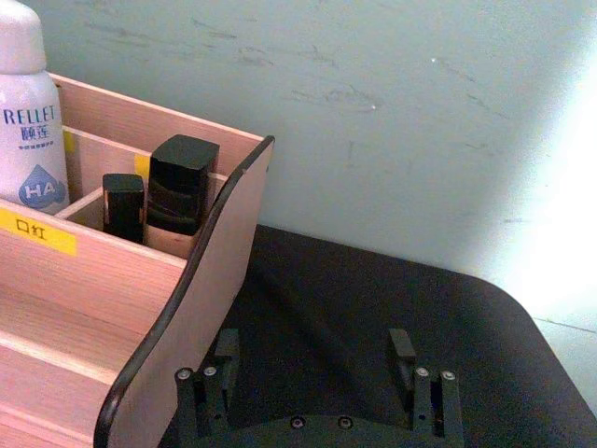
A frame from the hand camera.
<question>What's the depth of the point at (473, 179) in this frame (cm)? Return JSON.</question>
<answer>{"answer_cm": 37.2}</answer>
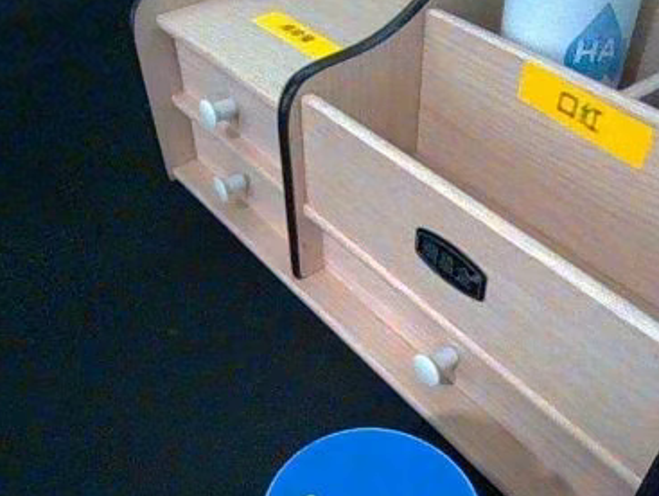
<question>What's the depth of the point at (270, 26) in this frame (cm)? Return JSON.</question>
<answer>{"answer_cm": 30.8}</answer>
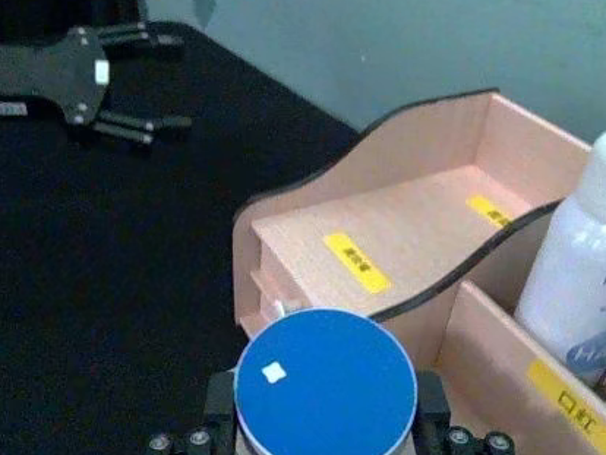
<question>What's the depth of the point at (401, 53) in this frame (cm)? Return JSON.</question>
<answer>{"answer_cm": 53.1}</answer>
